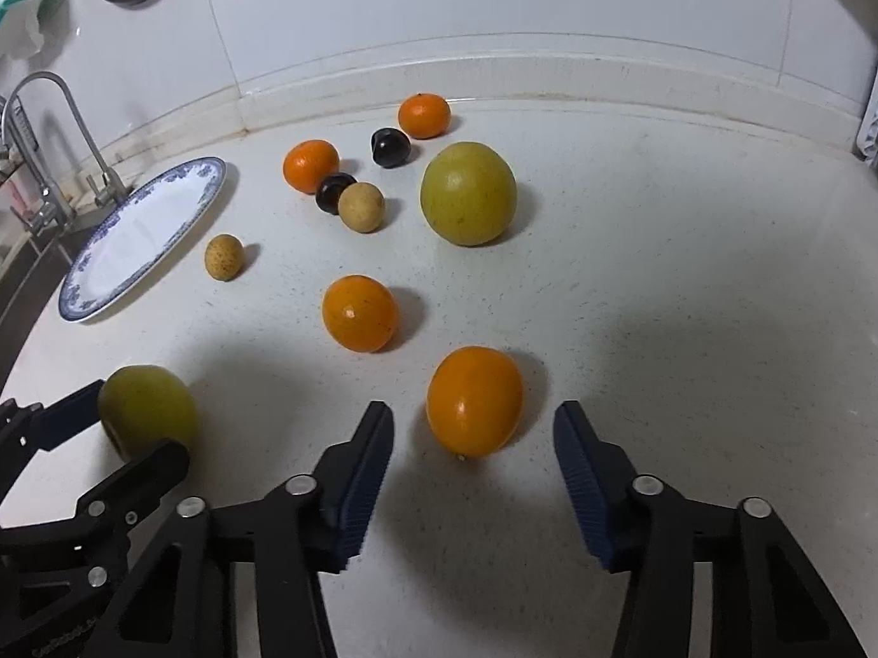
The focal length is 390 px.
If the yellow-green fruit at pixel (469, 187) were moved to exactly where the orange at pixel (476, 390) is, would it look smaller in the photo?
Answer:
no
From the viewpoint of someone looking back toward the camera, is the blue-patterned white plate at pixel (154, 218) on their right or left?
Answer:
right
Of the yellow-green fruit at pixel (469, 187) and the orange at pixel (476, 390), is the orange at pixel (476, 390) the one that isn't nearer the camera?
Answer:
no
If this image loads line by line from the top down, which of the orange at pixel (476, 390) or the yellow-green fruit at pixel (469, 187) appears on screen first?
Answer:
the yellow-green fruit
